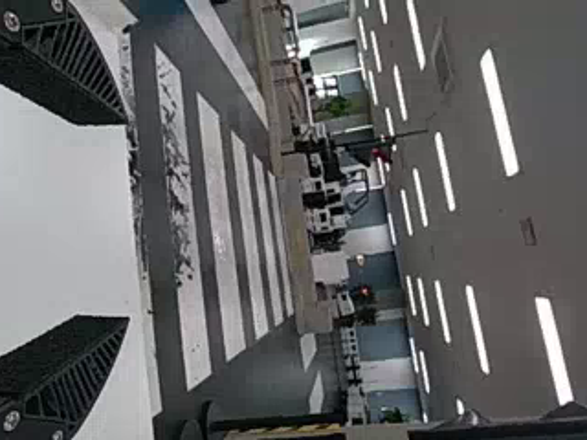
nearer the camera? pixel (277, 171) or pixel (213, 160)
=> I'd say pixel (213, 160).
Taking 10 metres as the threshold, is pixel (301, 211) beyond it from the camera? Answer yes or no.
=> No
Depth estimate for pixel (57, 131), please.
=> Looks like 0.5 metres.
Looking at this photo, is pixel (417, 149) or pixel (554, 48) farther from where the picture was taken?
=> Pixel (417, 149) is deeper.
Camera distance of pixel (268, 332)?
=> Pixel (268, 332) sits about 4.5 metres away.
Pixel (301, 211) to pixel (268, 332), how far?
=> Looks like 3.9 metres.
